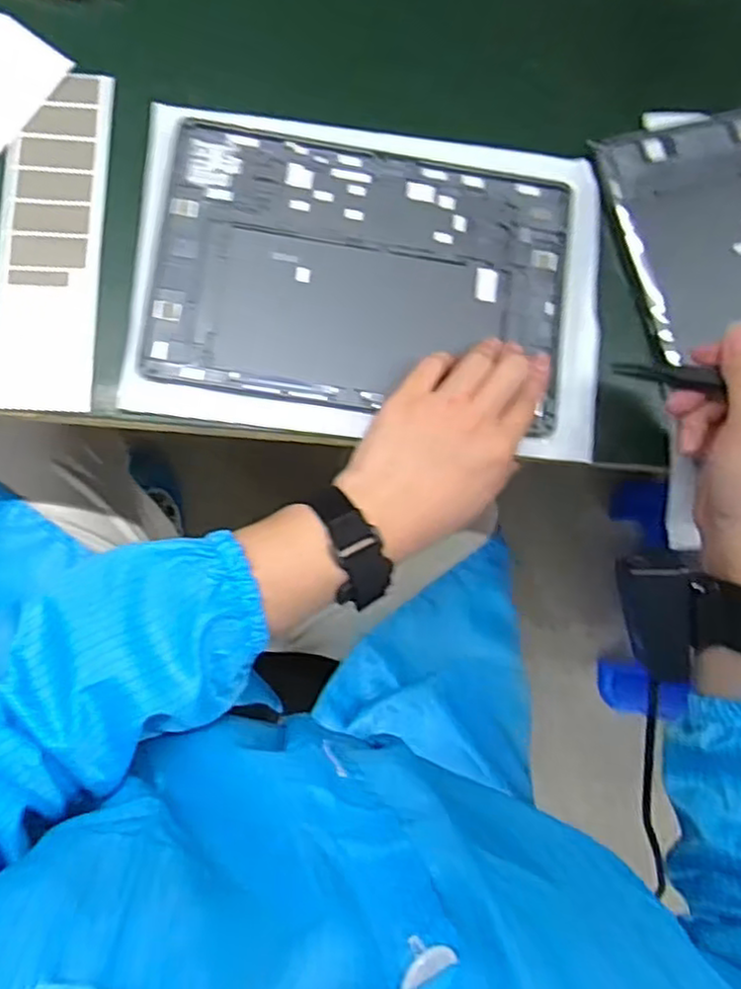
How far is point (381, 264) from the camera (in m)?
0.43
